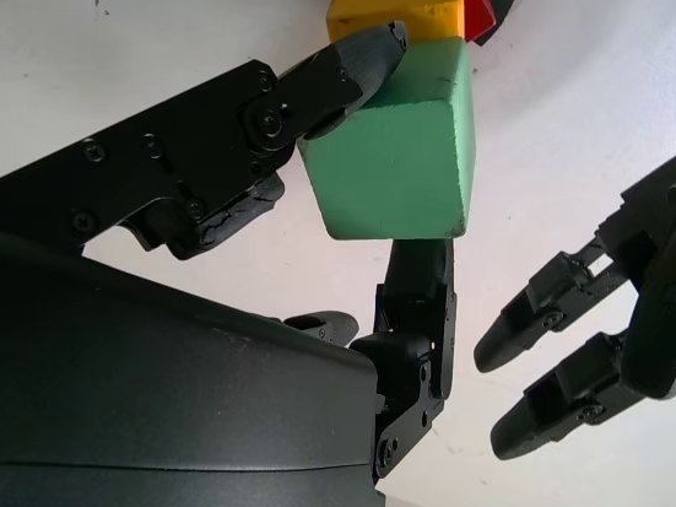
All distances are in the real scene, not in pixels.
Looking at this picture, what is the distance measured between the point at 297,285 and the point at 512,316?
196 millimetres

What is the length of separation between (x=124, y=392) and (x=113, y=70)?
0.30 meters

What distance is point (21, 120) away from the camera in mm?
332

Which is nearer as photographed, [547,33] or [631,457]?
[547,33]

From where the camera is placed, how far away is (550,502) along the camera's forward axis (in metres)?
0.59

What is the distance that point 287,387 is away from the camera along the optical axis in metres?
0.08

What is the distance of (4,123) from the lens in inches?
13.20

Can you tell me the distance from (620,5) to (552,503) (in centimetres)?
57.5

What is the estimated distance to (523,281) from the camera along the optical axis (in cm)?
35.9

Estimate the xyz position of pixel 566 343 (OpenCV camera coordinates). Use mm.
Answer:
(187, 73, 396)

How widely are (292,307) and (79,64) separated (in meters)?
0.25

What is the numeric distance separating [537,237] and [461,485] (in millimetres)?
398

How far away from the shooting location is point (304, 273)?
1.317 feet

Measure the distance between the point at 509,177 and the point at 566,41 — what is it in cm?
8.5

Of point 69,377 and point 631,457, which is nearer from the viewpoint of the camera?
point 69,377

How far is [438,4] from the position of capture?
15.2 centimetres

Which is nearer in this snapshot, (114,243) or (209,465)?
(209,465)

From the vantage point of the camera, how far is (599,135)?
27.4cm

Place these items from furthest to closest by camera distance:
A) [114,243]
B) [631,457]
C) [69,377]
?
[631,457]
[114,243]
[69,377]

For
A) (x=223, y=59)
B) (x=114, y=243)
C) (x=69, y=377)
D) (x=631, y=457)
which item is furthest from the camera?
(x=631, y=457)

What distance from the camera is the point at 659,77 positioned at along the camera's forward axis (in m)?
0.25

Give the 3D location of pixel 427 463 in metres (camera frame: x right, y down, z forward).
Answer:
(0.106, 0.247, 0.574)

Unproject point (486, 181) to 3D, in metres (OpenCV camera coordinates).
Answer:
(0.094, -0.046, 0.305)
